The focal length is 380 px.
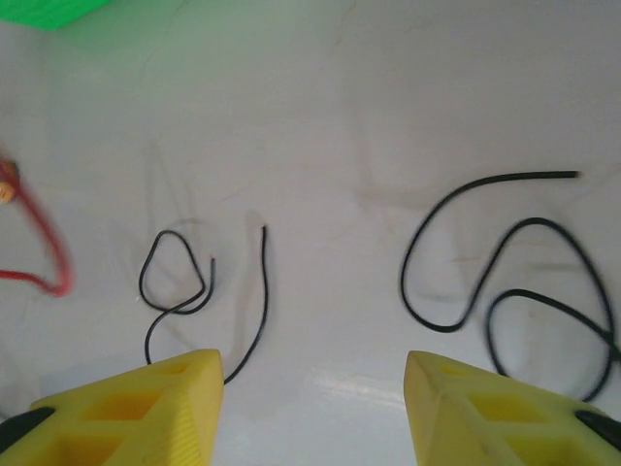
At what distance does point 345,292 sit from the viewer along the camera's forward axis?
0.759 feet

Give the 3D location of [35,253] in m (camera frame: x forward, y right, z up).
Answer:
(0.427, -0.309, -0.024)

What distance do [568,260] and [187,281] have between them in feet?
0.82

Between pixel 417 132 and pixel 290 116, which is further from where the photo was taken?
pixel 290 116

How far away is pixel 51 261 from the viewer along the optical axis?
40.8cm

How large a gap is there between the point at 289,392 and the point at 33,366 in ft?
1.15

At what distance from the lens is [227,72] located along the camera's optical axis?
0.922 ft

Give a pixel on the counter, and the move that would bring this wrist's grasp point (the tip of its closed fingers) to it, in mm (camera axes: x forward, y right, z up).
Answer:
(340, 116), offset (140, 18, 105)

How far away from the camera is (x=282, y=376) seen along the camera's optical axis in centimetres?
25.4

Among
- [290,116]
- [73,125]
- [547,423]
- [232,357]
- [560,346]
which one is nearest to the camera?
[547,423]

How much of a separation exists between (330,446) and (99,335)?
25.1cm

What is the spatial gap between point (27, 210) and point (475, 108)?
0.48 m

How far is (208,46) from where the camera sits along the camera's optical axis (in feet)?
0.95

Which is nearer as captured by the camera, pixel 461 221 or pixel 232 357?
pixel 461 221

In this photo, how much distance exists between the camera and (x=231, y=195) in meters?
0.28

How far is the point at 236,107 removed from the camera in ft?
0.91

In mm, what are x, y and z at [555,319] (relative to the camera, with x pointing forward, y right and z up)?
(177, 116, -41)

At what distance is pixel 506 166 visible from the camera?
0.19 meters
